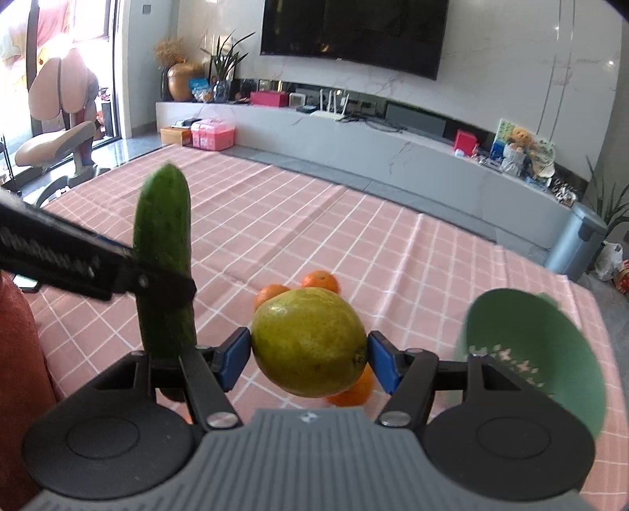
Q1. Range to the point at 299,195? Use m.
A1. About 0.53 meters.

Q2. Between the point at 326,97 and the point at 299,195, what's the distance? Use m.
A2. About 1.50 meters.

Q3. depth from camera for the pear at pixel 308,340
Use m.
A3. About 0.12 meters.

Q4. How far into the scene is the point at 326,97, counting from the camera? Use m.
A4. About 1.68 meters.

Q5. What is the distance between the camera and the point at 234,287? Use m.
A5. About 0.33 meters.

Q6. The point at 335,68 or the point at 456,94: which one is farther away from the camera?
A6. The point at 335,68.

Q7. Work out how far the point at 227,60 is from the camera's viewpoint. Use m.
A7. About 1.74 meters.

